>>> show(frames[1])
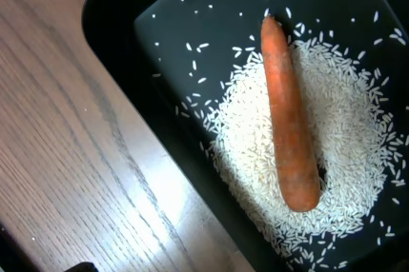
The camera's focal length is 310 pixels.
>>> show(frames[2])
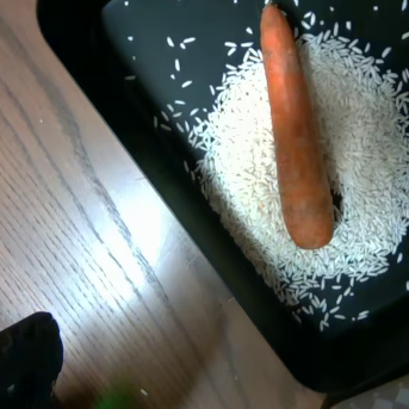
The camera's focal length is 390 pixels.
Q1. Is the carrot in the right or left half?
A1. Right.

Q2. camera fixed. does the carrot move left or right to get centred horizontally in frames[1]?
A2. Left.

